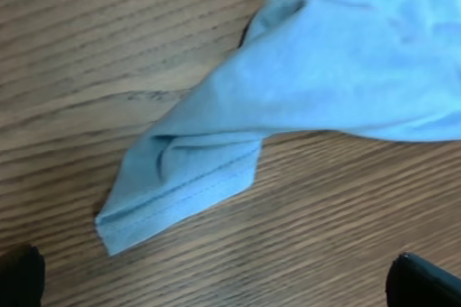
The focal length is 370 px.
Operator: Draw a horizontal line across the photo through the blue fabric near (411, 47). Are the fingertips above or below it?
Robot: Below.
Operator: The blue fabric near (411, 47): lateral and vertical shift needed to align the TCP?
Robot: 0.107 meters right; 0.029 meters up.
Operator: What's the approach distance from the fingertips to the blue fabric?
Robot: About 0.131 meters.
